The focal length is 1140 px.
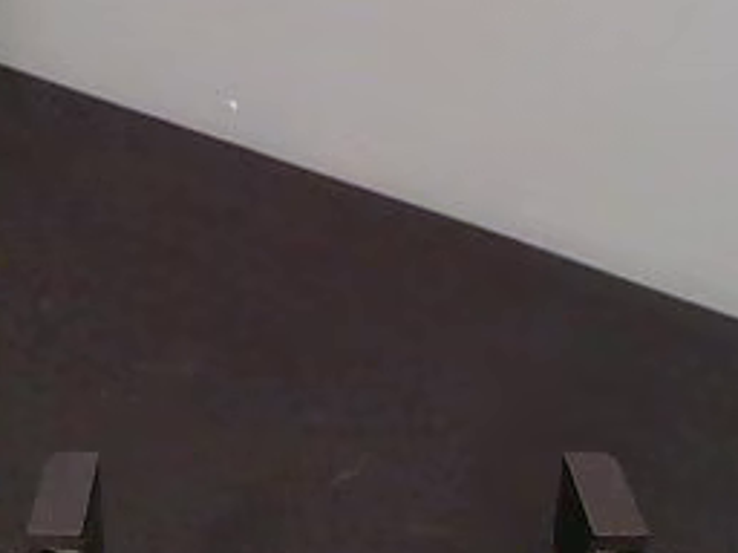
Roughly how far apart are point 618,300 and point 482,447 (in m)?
0.105

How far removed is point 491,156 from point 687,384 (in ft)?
0.371

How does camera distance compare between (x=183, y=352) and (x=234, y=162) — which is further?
(x=234, y=162)

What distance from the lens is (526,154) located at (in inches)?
17.15

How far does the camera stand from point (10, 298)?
0.372 meters

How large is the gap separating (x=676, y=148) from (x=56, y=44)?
0.903ft

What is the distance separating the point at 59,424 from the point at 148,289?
7.2 cm

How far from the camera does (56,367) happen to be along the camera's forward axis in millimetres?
349

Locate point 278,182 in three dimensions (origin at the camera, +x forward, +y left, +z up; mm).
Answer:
(462, 37, 38)

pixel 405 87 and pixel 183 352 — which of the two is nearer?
pixel 183 352

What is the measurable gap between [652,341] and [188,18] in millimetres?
226

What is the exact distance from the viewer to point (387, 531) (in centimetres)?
31.6

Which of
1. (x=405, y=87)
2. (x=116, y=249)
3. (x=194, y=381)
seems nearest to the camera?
(x=194, y=381)

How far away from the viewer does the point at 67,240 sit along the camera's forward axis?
406 mm

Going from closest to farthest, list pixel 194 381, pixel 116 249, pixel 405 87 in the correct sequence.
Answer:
pixel 194 381 → pixel 116 249 → pixel 405 87

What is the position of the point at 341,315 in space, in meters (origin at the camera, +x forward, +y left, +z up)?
(0.392, 0.010, -0.013)

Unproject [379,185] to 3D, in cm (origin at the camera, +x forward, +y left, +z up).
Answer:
(47.0, -0.4, 3.8)

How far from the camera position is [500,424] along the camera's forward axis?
35.9cm

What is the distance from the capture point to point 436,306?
0.406 metres

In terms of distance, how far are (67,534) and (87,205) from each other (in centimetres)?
27.7

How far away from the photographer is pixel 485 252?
0.440 m

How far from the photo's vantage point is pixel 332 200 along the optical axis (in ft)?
1.498
